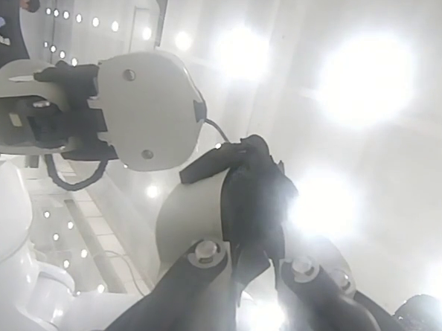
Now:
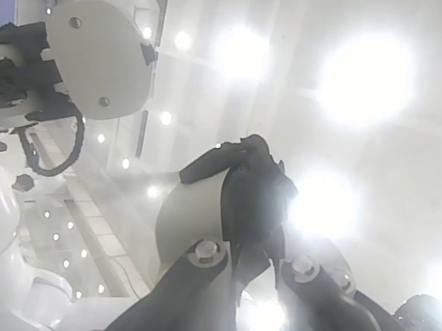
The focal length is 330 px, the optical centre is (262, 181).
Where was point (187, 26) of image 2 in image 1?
[187, 26]
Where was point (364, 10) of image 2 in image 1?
[364, 10]
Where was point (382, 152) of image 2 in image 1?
[382, 152]
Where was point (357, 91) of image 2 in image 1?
[357, 91]
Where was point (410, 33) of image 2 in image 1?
[410, 33]
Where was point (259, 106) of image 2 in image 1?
[259, 106]
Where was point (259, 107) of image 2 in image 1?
[259, 107]
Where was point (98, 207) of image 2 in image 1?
[98, 206]
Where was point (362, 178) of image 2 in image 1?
[362, 178]
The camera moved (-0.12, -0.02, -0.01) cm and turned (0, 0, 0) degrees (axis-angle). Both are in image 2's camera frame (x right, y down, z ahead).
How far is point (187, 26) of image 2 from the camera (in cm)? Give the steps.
Match in image 1: (187, 26)
Lens distortion: small
Without the rotation = (187, 26) rotated by (0, 0, 0) degrees = (187, 26)
Disparity in x = 187 − 187 = 0 px, too small to triangulate
Depth ≈ 600.5 cm
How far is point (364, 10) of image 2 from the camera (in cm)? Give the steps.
Match in image 1: (364, 10)
Lens distortion: small
Without the rotation = (364, 10) rotated by (0, 0, 0) degrees = (364, 10)
Disparity in x = 364 − 364 = 0 px, too small to triangulate
Depth ≈ 486.9 cm
